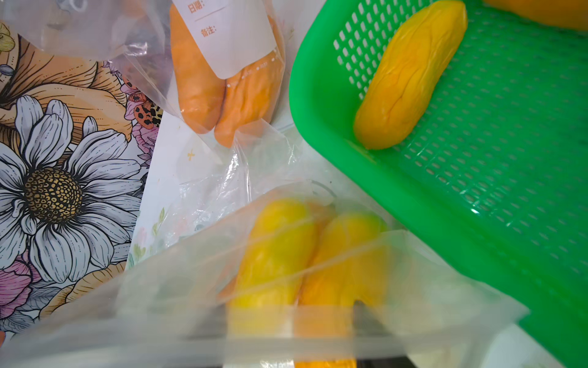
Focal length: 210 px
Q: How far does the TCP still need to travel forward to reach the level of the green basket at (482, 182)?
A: approx. 9.3 centimetres
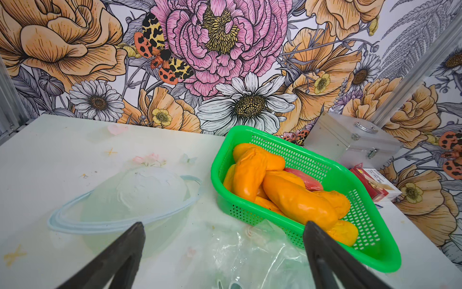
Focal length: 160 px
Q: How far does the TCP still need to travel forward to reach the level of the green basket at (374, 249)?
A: approx. 12.9 centimetres
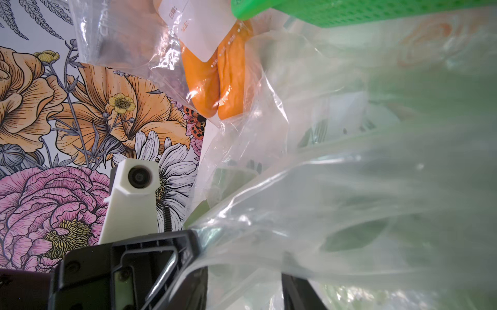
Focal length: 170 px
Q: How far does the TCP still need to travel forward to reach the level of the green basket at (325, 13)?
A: approx. 11.6 centimetres
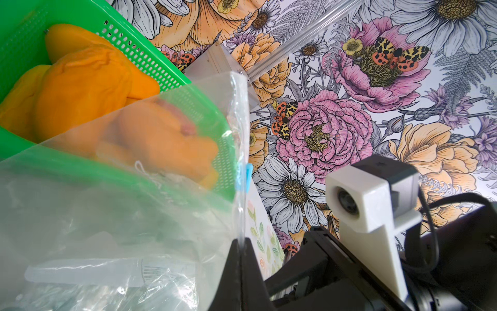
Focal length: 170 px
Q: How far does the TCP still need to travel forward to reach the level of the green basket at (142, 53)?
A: approx. 29.3 centimetres
